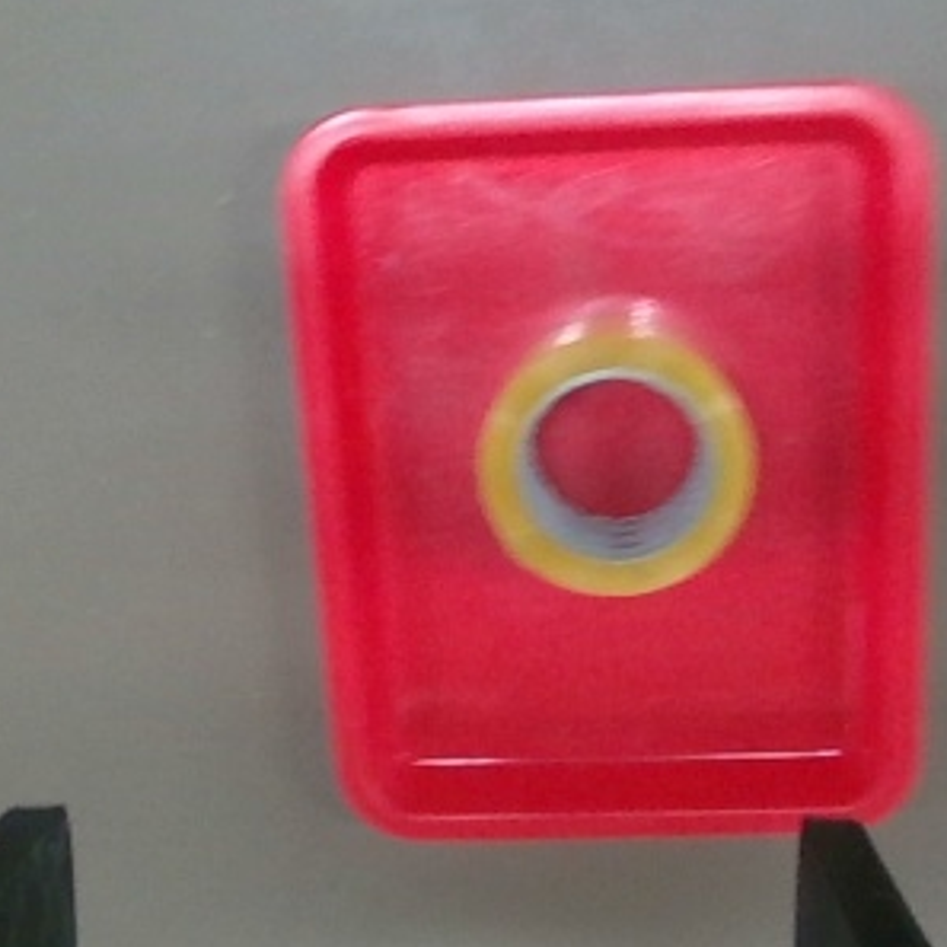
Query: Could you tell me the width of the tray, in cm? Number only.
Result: 26.5
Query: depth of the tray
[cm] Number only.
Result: 54.0
